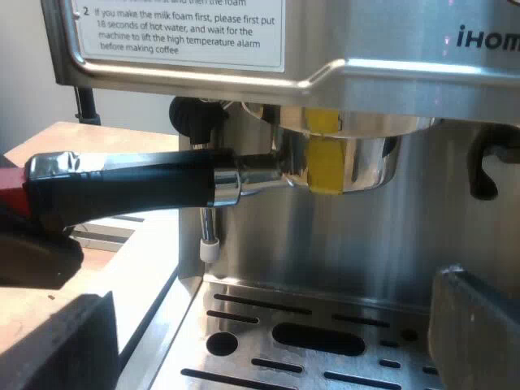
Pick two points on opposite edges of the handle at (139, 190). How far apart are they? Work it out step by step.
Real size ~ 7.4 cm
Endpoints: (28, 193), (214, 188)
Size in pixels = sqrt((214 - 28)**2 + (193 - 188)**2) = 186 px
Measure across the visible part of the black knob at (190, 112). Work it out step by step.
Real size ~ 2.8 cm
Endpoints: (173, 100), (213, 129)
Size in pixels = sqrt((213 - 173)**2 + (129 - 100)**2) = 49 px
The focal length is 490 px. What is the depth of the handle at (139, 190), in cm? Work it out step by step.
Distance from the camera = focal length * real size / size in pixels = 490 * 7.4 / 186 = 19.5 cm
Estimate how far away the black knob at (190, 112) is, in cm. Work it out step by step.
Distance from the camera = focal length * real size / size in pixels = 490 * 2.8 / 49 = 28.0 cm
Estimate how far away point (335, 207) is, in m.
0.31
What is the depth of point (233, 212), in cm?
32.4
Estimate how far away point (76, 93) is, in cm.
90.3
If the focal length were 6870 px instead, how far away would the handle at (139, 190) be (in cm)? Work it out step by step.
Distance from the camera = focal length * real size / size in pixels = 6870 * 7.4 / 186 = 273.3 cm
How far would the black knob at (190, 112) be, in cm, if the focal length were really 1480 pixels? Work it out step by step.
Distance from the camera = focal length * real size / size in pixels = 1480 * 2.8 / 49 = 84.6 cm
